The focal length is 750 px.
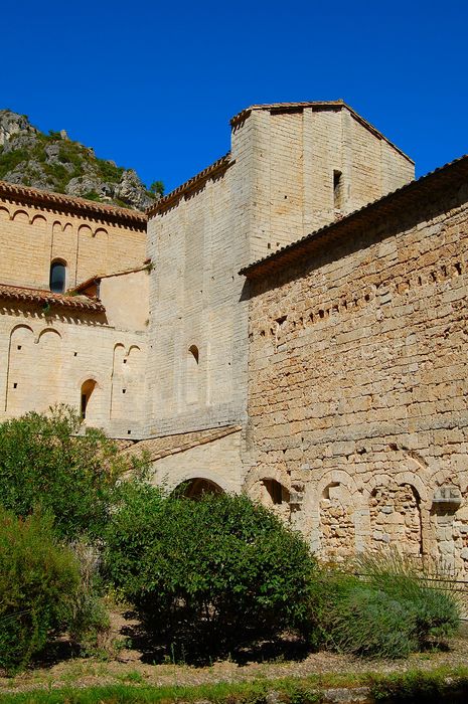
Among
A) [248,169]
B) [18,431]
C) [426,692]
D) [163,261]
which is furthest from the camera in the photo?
[163,261]

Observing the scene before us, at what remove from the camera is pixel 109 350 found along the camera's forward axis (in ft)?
72.8

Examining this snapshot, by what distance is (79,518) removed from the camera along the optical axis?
12.7 m

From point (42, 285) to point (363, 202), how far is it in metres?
10.8

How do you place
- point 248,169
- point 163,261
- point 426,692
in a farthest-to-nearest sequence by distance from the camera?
1. point 163,261
2. point 248,169
3. point 426,692

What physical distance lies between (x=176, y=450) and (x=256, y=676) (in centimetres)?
849

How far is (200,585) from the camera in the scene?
9.27 metres

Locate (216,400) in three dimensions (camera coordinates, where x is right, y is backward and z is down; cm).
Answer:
(-45, -1945, 127)

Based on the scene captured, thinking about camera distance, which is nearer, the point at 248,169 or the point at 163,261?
the point at 248,169

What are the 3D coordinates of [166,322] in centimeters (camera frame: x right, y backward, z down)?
(-202, -2234, -89)

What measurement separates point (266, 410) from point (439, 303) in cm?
569

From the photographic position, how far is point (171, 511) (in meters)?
10.5

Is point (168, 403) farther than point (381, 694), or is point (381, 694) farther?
point (168, 403)

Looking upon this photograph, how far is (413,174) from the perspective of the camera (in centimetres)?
2264

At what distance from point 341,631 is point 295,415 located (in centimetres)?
669

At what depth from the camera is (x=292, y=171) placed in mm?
20141

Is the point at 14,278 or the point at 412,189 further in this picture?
the point at 14,278

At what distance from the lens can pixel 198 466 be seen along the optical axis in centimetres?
1750

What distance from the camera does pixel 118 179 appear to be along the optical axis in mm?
57094

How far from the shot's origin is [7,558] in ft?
30.3

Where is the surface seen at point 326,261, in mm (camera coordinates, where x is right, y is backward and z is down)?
(2013, -16219, -1958)

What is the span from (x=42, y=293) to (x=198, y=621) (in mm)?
14361

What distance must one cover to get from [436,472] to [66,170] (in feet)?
165
